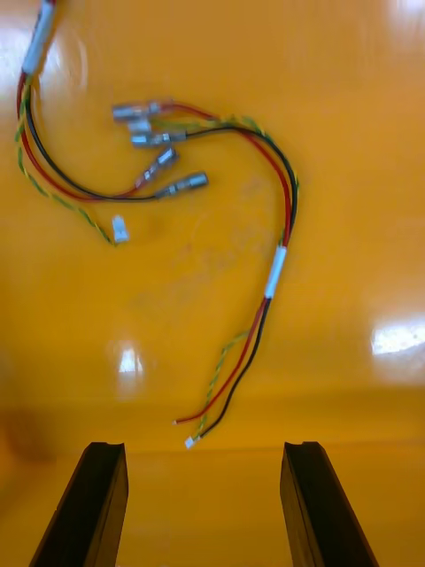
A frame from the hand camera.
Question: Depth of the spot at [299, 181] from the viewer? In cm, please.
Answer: Maybe 14.3 centimetres.

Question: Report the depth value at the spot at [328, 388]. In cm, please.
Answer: It's roughly 18.8 centimetres from the lens.

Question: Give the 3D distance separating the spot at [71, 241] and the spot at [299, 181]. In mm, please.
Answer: Straight line: 103 millimetres.

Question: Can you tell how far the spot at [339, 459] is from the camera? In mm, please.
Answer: 199 millimetres, roughly.

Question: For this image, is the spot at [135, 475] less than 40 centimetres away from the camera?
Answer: Yes.

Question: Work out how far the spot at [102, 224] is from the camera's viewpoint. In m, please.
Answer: Close to 0.153 metres.

